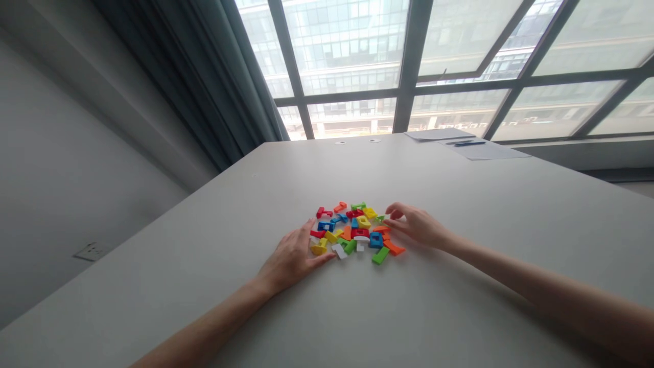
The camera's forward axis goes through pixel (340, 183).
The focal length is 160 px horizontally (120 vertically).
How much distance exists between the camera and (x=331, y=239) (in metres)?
0.325

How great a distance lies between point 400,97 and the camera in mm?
1185

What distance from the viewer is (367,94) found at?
1282 mm

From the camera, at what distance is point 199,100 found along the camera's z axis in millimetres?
1005

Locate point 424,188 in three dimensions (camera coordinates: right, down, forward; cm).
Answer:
(30.4, 2.3, 57.8)

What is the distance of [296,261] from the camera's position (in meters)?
0.257

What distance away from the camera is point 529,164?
21.72 inches

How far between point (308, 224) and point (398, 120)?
4.521 feet

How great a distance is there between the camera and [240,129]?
113.5 cm

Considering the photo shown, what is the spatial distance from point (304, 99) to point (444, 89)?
3.367ft

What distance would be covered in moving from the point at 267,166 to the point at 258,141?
0.720 metres

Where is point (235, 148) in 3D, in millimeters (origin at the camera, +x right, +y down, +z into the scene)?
(-798, -358, 1219)

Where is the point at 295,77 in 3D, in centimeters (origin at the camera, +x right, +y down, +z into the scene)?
(-31.4, -98.2, 111.0)

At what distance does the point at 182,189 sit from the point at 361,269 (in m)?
1.706

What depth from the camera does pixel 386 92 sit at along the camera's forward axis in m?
1.224

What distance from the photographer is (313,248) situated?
1.010 feet

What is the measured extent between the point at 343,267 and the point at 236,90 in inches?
53.39

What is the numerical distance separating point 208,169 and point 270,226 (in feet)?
3.399
